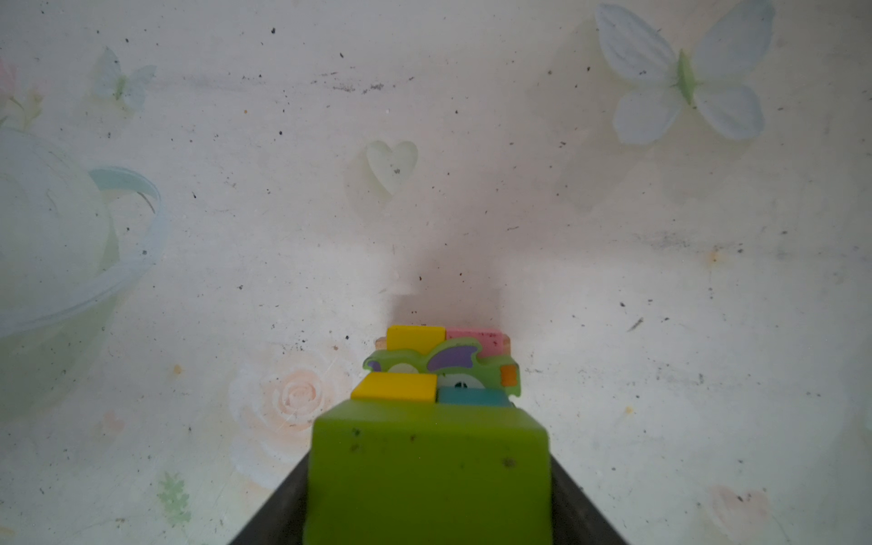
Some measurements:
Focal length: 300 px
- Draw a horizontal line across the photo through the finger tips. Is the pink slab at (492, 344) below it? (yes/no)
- No
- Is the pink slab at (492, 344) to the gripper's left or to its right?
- Right
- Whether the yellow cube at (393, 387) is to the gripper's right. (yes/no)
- No
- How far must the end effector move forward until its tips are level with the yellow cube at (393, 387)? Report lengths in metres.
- 0.026 m
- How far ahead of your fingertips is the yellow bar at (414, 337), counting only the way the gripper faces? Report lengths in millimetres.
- 67 mm
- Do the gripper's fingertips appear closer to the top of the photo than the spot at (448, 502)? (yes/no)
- Yes
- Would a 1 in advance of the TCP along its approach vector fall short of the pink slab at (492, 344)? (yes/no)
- Yes
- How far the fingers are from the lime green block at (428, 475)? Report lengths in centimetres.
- 2.0 cm
